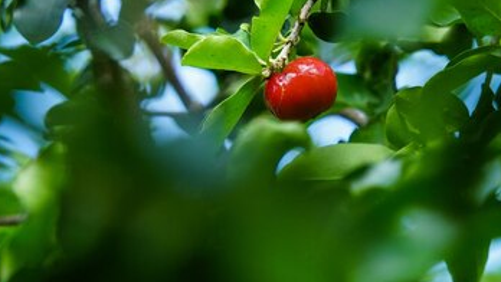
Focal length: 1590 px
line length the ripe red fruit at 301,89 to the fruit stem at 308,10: 0.025 metres
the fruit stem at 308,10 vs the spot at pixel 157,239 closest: The spot at pixel 157,239
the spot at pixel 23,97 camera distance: 0.283 metres
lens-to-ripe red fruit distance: 0.480 metres
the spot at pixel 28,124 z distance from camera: 0.283 metres
